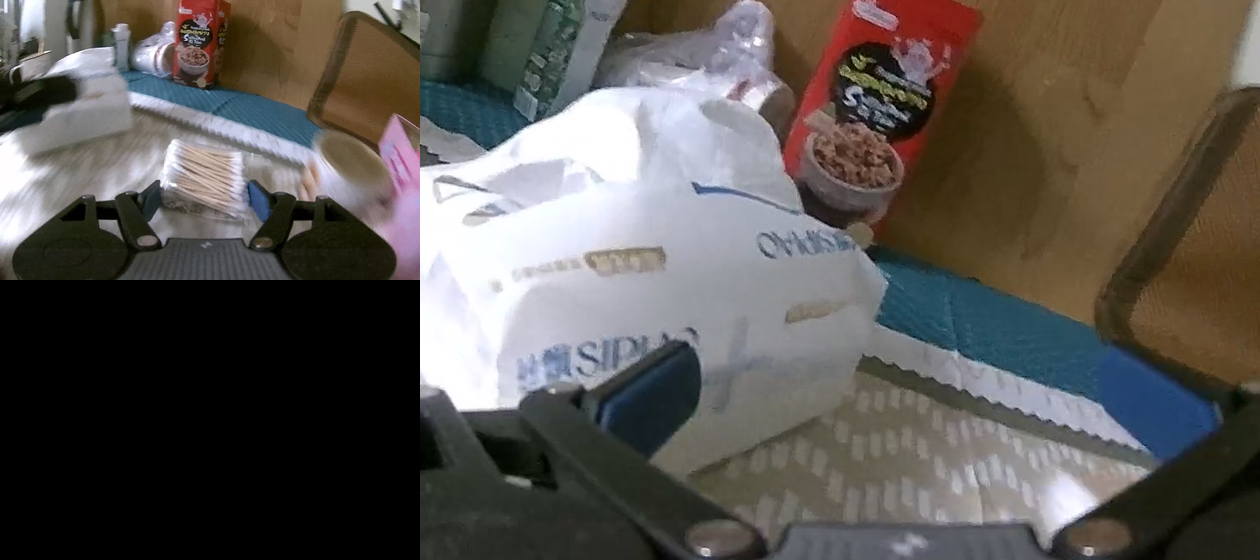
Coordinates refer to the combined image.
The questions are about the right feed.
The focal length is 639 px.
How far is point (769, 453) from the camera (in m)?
0.191
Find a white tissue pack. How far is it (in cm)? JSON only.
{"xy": [618, 258], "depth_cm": 13.1}
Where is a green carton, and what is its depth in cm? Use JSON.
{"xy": [571, 29], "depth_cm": 37.6}
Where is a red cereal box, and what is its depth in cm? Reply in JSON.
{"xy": [881, 114], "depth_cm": 39.9}
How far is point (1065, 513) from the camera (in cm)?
22.2
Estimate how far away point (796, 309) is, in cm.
18.1
